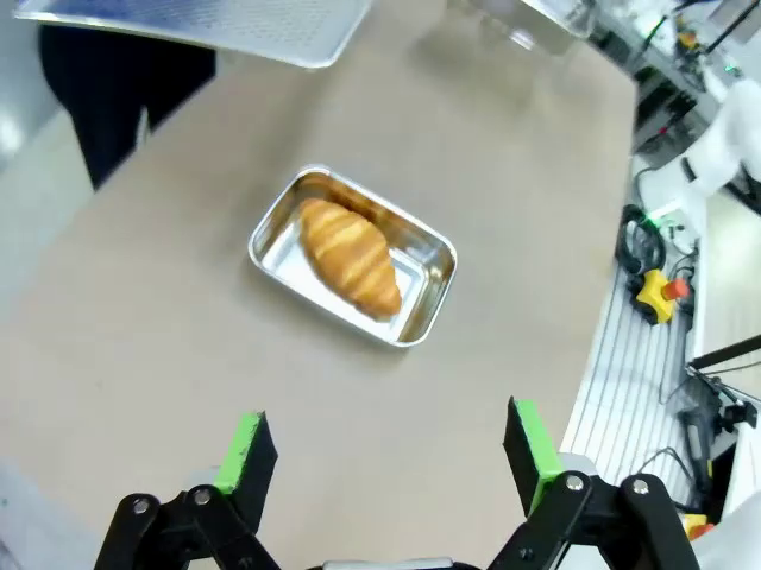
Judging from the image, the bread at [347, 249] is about 12.5 centimeters long.
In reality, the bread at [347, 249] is 7.5 centimeters wide.
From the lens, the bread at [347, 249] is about 41.0 centimeters away.
